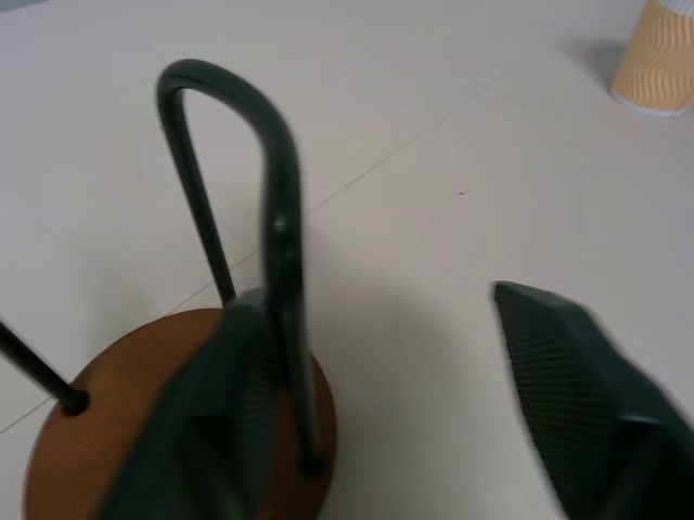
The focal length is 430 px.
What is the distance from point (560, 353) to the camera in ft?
0.238

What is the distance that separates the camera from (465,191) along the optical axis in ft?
0.851

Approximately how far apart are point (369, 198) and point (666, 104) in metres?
0.233

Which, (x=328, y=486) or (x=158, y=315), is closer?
(x=328, y=486)

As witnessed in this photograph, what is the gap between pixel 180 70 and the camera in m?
0.080

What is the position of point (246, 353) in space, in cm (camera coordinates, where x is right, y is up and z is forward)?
(-1.7, -1.6, 7.4)

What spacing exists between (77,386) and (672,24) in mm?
381

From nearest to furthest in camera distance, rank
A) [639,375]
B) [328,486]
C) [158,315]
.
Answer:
[639,375]
[328,486]
[158,315]

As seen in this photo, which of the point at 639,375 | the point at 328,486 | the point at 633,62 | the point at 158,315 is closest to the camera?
the point at 639,375

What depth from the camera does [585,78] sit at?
0.342 m

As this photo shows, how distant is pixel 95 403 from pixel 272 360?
0.381 feet

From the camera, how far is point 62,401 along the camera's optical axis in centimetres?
15.0

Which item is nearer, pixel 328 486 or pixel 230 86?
pixel 230 86

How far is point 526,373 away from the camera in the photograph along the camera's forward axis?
0.276ft

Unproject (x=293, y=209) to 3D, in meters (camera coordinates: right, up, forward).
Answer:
(-0.008, 0.008, 0.067)

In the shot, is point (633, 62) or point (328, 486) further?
point (633, 62)

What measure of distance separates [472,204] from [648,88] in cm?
17.0

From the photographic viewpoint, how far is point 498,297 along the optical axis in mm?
103

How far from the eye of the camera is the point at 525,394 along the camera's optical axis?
8.4 centimetres

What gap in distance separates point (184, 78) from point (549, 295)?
0.083 meters

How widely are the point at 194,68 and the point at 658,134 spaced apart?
33.6cm

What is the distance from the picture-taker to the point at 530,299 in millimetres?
86

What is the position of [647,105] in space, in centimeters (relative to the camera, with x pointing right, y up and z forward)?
(21.8, 11.4, 30.7)
